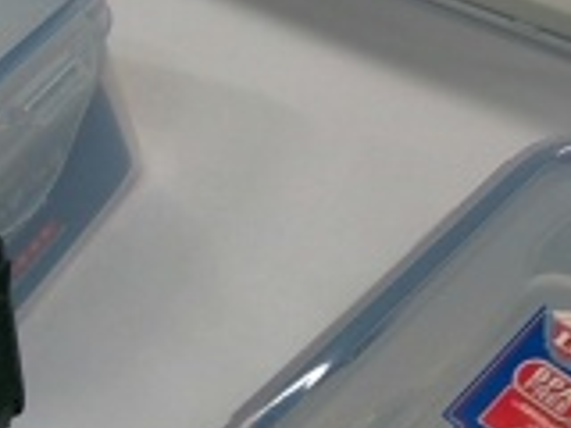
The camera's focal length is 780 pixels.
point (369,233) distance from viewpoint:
227 millimeters.
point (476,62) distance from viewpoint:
272 millimeters.
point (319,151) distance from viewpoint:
252 millimeters.
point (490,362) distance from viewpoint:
137 millimeters.
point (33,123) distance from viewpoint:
191 millimeters.
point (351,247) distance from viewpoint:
224 millimeters.
